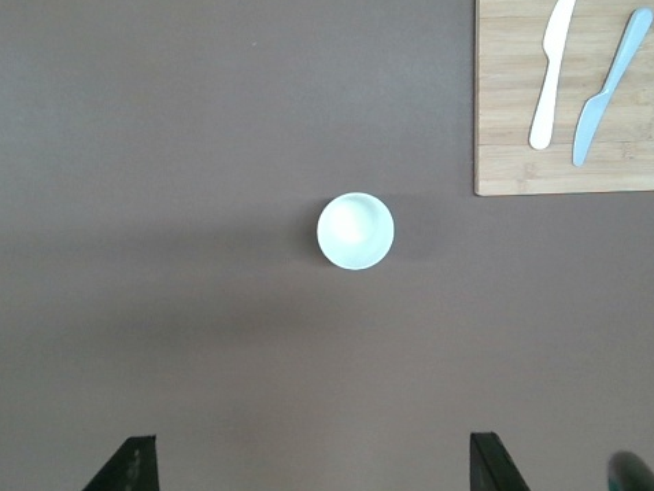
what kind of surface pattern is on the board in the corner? Light wood grain in strips
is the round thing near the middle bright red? No, it's white
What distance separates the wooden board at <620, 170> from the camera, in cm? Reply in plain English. The wooden board at <620, 170> lies at roughly 57.3 cm from the camera.
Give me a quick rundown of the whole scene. A plain grey-brown surface seen from above, with a small round white item near the middle. At the top right, a light wooden board holds a white knife and a pale blue knife. Dark gripper parts poke in along the bottom edge.
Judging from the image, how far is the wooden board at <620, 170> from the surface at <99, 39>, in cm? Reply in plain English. The Euclidean distance from the wooden board at <620, 170> to the surface at <99, 39> measures 58.2 cm.
